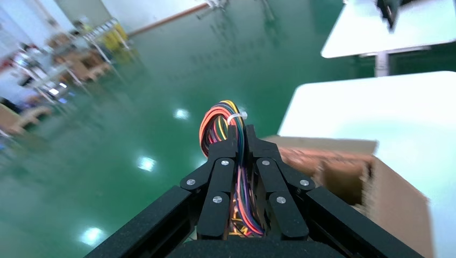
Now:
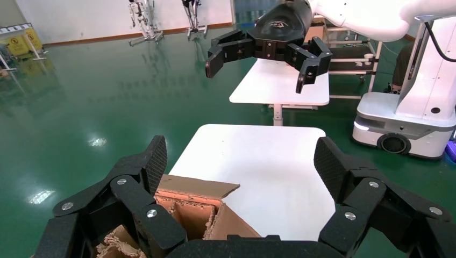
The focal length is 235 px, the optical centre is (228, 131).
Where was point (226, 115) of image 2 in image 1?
[308, 74]
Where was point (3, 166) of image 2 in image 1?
[124, 142]
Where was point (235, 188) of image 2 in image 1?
[375, 144]
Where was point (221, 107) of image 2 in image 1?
[301, 66]
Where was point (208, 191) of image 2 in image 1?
[352, 148]
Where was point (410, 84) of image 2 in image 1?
out of view
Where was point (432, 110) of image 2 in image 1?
out of view
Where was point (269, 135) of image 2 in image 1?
[379, 87]
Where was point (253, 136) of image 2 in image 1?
[359, 91]
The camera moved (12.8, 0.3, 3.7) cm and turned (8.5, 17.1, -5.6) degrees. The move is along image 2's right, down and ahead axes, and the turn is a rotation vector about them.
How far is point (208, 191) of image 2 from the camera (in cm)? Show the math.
Same point in image 1: (352, 148)
Lens distortion: small
Corrected for the turn = (352, 148) rotated by (-8.5, -17.1, 5.6) degrees = (271, 188)
Parallax in x = 271 - 208 = 63 px
Pixels from centre = 271 - 228 = 43 px
Depth = (focal length * move right - pixels from centre * move ahead) / parallax = (235 * 12.8 - 43 * 3.7) / 63 = (3008 - 159.1) / 63 = 2848.9 / 63 = 45.2 cm
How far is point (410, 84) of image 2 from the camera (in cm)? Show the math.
Same point in image 1: out of view, so can't triangulate
Depth by eye: about 161.1 cm
